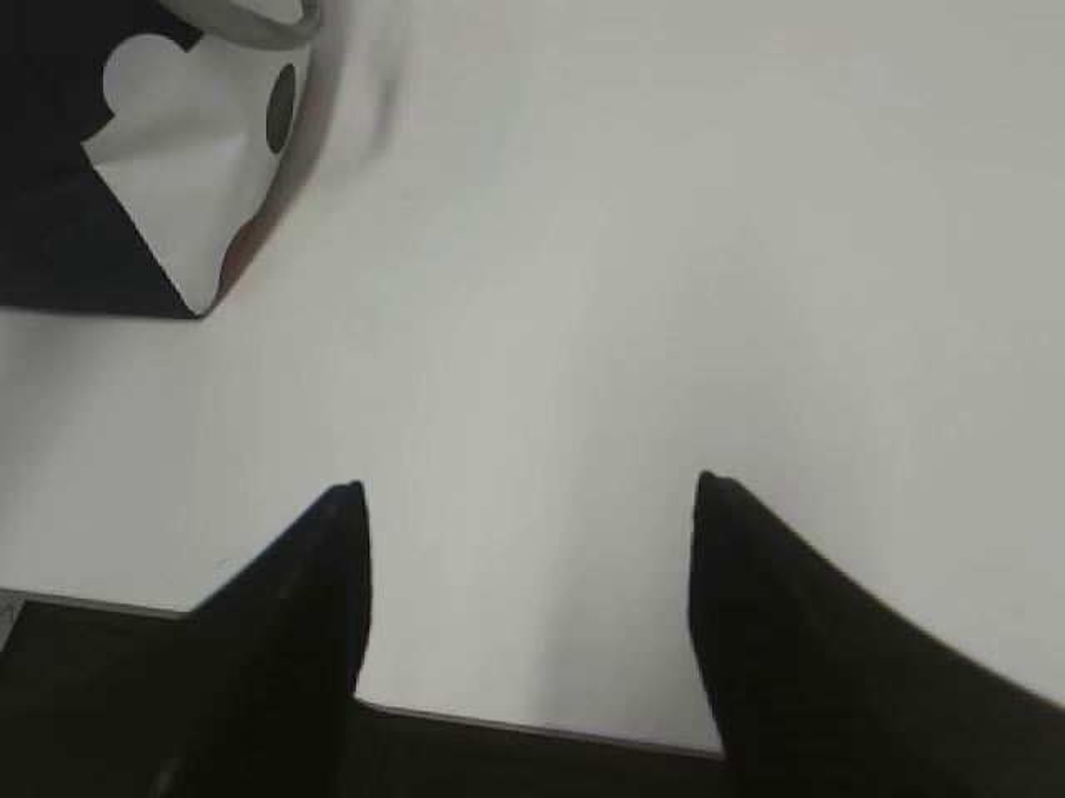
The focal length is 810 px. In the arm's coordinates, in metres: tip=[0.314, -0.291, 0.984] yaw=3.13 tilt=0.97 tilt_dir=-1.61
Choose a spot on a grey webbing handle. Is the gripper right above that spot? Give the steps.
Grey webbing handle: at (250, 32)
Spot straight below the gripper: (504, 733)
Gap right in the picture ≈ -0.116 m
Gap up in the picture ≈ 0.287 m
Picture right, in the arm's axes = (cos(yaw), sin(yaw)) = (cos(3.13), sin(3.13)) = (-1.000, 0.012)
Picture up, in the arm's axes = (-sin(yaw), cos(yaw)) = (-0.012, -1.000)
Move = gap right * picture right + gap up * picture up = -0.116 * (-1.000, 0.012) + 0.287 * (-0.012, -1.000) = (0.113, -0.288) m
Target = tip + move = (0.314, -0.291) + (0.113, -0.288) = (0.427, -0.579) m
Distance to move = sqrt(0.113^2 + (-0.288)^2) = 0.309 m
Lined up (within 0.02 m)? 0.309 >= 0.02, so no
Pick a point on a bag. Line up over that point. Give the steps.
Bag: at (145, 125)
Spot straight below the gripper: (504, 733)
Gap right in the picture ≈ -0.157 m
Gap up in the picture ≈ 0.239 m
Picture right, in the arm's axes = (cos(yaw), sin(yaw)) = (cos(3.13), sin(3.13)) = (-1.000, 0.012)
Picture up, in the arm's axes = (-sin(yaw), cos(yaw)) = (-0.012, -1.000)
Move = gap right * picture right + gap up * picture up = -0.157 * (-1.000, 0.012) + 0.239 * (-0.012, -1.000) = (0.154, -0.241) m
Target = tip + move = (0.314, -0.291) + (0.154, -0.241) = (0.468, -0.532) m
Distance to move = sqrt(0.154^2 + (-0.241)^2) = 0.286 m
Lined up already (within 0.02 m)? 0.286 >= 0.02, so no
